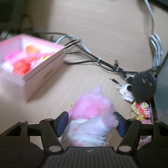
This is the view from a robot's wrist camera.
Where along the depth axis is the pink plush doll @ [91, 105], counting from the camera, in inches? Around 5.1 inches.
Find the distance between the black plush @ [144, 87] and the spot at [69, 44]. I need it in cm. Around 32.8 centimeters.
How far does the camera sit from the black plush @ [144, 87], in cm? Around 24.2 centimeters.
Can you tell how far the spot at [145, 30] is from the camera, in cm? Around 34.0 centimeters.
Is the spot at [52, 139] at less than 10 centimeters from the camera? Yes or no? Yes.
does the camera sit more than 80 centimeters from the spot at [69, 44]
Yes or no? No.
